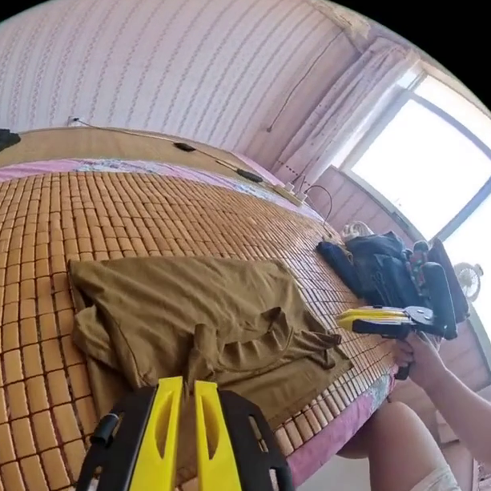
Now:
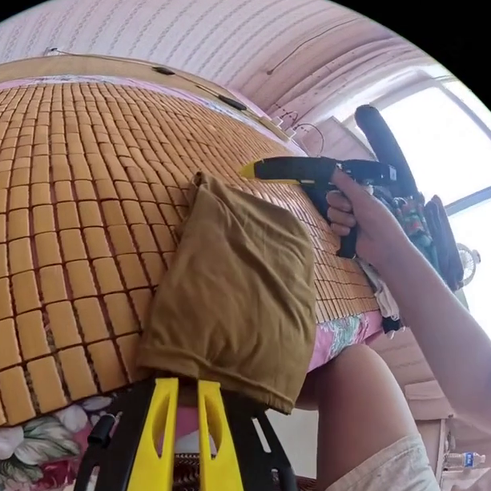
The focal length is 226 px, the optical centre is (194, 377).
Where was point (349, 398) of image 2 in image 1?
[392, 446]
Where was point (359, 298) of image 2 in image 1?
[388, 357]
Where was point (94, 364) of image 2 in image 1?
hidden
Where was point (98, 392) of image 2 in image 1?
hidden
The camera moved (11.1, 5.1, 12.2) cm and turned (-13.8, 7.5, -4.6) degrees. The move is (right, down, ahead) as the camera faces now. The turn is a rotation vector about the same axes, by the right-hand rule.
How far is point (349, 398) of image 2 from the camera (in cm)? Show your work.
Same point in image 1: (392, 446)
Lens distortion: too large to triangulate
Depth ≈ 34.1 cm
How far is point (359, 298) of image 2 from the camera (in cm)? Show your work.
Same point in image 1: (388, 357)
Lens distortion: too large to triangulate
Depth ≈ 46.9 cm
